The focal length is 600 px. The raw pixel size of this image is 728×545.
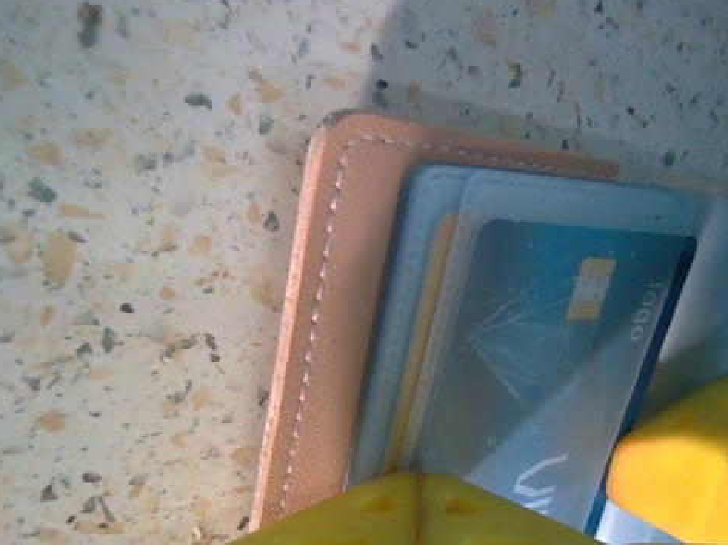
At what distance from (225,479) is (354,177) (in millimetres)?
47

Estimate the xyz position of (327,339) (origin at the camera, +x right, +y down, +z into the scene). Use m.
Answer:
(-0.005, 0.009, 0.080)

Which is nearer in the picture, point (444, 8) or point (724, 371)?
point (444, 8)

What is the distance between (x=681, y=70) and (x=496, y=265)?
0.062 metres

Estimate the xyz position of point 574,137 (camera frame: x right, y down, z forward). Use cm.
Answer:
(3.7, -2.3, 10.2)

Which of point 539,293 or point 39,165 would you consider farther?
point 539,293

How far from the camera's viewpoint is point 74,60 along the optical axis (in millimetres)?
63

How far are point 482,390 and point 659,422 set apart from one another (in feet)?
0.165

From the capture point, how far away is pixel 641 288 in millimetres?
103

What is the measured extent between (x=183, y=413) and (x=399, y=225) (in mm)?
38

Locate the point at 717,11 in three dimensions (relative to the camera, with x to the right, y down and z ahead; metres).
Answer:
(0.068, -0.051, 0.111)

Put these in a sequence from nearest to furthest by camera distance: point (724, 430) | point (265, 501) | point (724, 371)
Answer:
point (265, 501) → point (724, 430) → point (724, 371)

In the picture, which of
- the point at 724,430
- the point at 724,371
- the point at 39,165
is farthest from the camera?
the point at 724,371

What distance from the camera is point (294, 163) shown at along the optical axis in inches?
3.08

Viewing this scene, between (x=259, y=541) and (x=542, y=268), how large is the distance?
0.178ft

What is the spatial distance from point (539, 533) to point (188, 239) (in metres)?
0.055

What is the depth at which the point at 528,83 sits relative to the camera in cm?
9.3

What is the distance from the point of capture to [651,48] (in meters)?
0.105

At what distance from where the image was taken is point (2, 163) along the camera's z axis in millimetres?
63

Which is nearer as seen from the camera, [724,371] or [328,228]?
[328,228]

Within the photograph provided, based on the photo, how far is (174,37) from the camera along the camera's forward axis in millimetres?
67

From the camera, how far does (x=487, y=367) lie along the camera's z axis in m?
0.091

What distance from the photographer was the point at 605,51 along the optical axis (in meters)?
0.100
